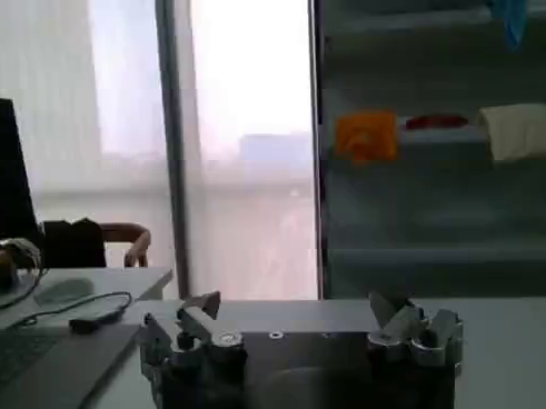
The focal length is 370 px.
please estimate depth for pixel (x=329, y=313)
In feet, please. Roughly 1.8 feet.
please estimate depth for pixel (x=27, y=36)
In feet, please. Roughly 6.0 feet.
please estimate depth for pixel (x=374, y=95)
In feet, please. Roughly 4.8 feet.
